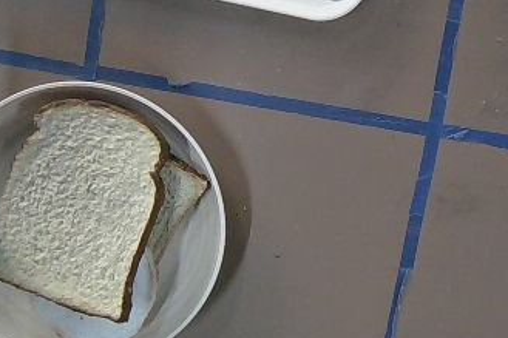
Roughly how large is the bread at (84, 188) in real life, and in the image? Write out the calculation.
True size ≈ 13.2 cm
Opposite edges: (50, 297), (110, 106)
Apparent size = √((110 - 50)² + (297 - 106)²) = 200 px
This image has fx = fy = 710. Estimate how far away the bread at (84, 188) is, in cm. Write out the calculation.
Depth = focal length × true size / apparent size = 710 × 13.2 / 200 = 46.9 cm
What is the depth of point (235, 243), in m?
0.513
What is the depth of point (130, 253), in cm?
47.0
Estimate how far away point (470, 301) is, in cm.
51.4
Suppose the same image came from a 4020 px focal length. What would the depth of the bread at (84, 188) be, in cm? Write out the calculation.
Depth = focal length × true size / apparent size = 4020 × 13.2 / 200 = 265.3 cm
